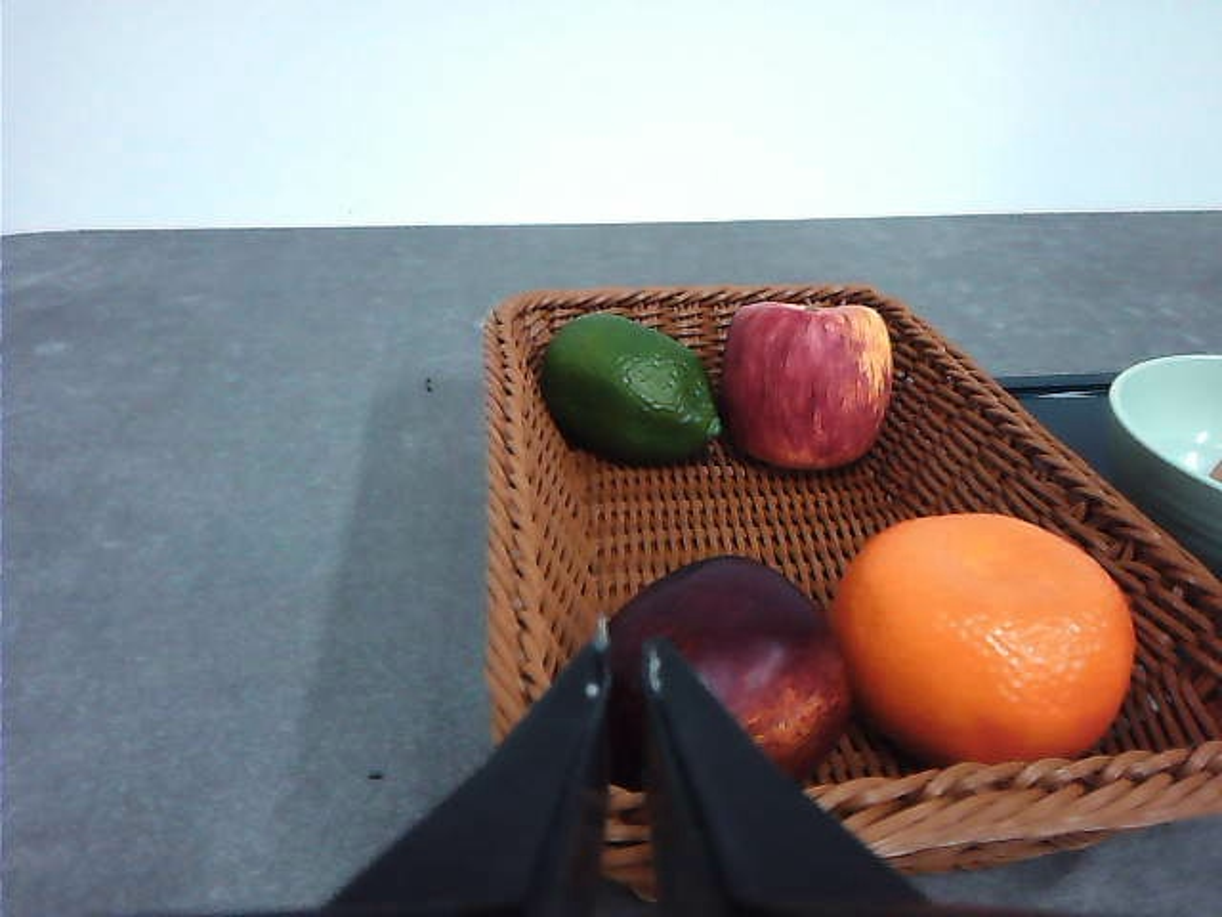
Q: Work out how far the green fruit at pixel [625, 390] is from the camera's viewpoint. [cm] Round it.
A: Around 35 centimeters
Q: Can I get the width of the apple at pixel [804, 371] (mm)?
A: Around 68 millimeters
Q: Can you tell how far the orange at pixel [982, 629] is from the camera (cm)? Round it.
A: Around 22 centimeters
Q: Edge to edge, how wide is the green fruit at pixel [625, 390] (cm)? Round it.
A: Around 6 centimeters
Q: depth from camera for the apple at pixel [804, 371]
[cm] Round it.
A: Around 34 centimeters
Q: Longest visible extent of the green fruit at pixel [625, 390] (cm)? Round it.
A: Around 8 centimeters
